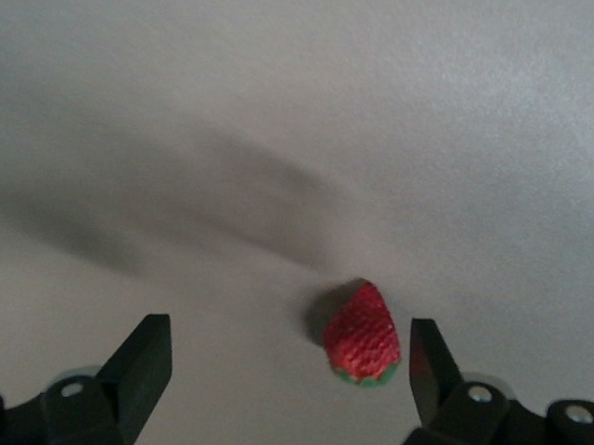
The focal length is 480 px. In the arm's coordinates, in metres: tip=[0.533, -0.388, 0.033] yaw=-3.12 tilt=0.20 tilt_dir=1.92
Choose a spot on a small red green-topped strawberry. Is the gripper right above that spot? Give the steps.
Small red green-topped strawberry: pixel (362, 337)
Where the gripper would land: (289, 294)
Offset right in the image ≈ 0.028 m
Offset up in the image ≈ -0.010 m
Image right, in the arm's axes = (cos(yaw), sin(yaw)) = (cos(-3.12), sin(-3.12)) = (-1.000, -0.022)
Image up, in the arm's axes = (-sin(yaw), cos(yaw)) = (0.022, -1.000)
Move = offset right × image right + offset up × image up = 0.028 × (-1.000, -0.022) + (-0.010) × (0.022, -1.000) = (-0.028, 0.009) m
Target = tip + move = (0.533, -0.388) + (-0.028, 0.009) = (0.505, -0.379) m
Distance to move = √((-0.028)² + 0.009²) = 0.029 m
Lined up (within 0.02 m)? 0.029 ≥ 0.02, so no
